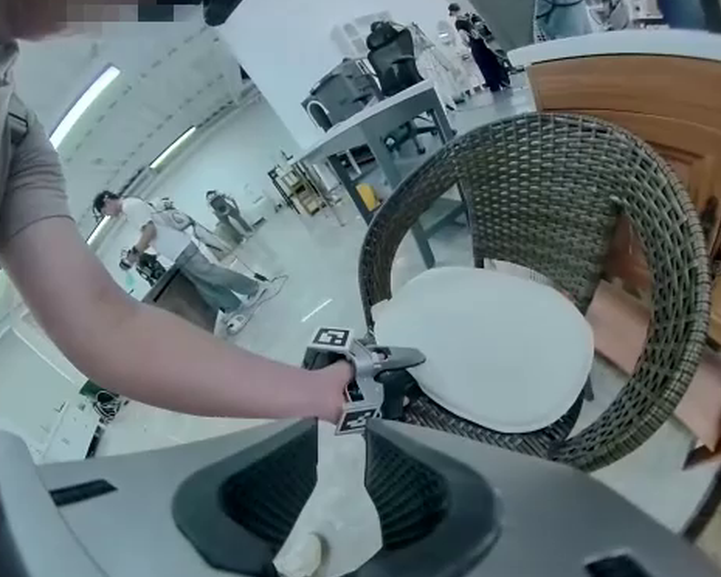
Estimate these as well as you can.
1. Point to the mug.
not found
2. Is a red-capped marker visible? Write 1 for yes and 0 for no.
0
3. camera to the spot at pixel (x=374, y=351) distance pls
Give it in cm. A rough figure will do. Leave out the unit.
36
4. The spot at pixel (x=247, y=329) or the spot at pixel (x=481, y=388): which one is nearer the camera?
spot at pixel (x=481, y=388)
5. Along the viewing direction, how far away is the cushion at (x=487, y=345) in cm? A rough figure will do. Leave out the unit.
37
